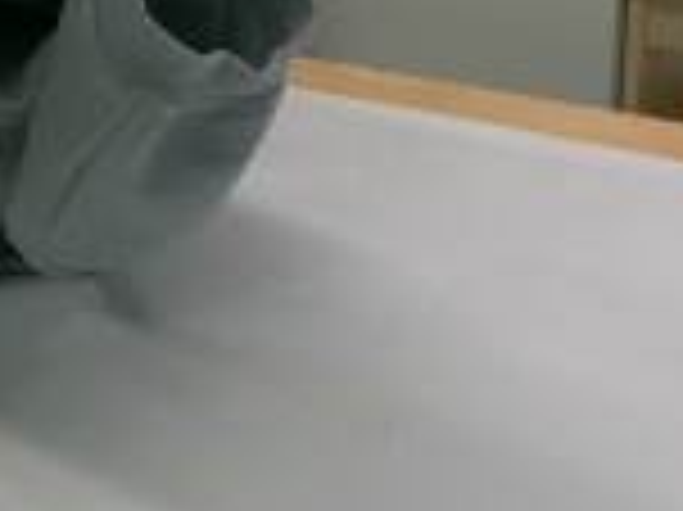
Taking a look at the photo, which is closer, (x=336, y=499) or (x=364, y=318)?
(x=336, y=499)

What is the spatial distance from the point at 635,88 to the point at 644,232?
1212 millimetres

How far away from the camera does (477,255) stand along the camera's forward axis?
1.274ft

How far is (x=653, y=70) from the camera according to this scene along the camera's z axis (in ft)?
5.155

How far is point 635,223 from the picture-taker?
40.3cm

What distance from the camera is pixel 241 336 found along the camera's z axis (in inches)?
13.62

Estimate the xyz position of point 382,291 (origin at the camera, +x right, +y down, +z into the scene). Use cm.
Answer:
(1.5, 1.3, 36.7)

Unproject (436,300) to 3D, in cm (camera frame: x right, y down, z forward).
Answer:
(3.5, 1.6, 36.1)

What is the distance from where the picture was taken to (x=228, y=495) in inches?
10.85

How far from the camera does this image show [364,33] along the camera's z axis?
172.9cm

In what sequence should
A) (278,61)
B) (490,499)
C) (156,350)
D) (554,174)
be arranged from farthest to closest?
(554,174)
(156,350)
(278,61)
(490,499)

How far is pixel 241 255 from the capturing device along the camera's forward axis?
399 millimetres

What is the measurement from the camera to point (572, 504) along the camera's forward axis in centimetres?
26.5

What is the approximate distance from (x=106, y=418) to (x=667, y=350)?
18.3 centimetres

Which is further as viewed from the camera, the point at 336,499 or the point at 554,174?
the point at 554,174

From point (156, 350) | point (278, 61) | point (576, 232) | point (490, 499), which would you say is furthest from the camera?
point (576, 232)

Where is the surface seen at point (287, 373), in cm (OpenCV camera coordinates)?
(-1.8, 3.9, 32.6)

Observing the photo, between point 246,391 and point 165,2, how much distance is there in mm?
125

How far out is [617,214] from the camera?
0.409m

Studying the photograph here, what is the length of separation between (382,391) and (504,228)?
119 millimetres

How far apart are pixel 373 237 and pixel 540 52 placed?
124.6cm

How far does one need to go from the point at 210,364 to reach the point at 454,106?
0.306m
